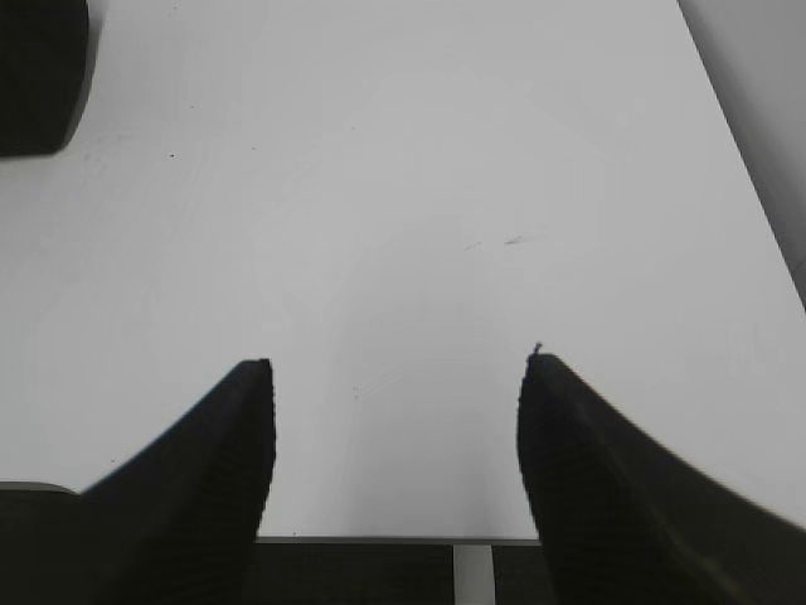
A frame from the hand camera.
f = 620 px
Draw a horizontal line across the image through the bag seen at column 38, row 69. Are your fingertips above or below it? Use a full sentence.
The fingertips appear below the bag seen at column 38, row 69 in the image.
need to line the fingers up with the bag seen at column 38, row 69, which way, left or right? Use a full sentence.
The side of the gripper that the bag seen at column 38, row 69 is on is the left.
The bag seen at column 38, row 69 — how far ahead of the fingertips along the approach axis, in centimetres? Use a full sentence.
Moving straight along its axis, the tool tip reaches the level of the bag seen at column 38, row 69 after 31.5 centimetres.
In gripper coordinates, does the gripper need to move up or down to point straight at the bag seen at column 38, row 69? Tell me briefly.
Go up.
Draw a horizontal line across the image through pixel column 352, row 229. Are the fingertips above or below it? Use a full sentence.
The fingertips appear below pixel column 352, row 229 in the image.
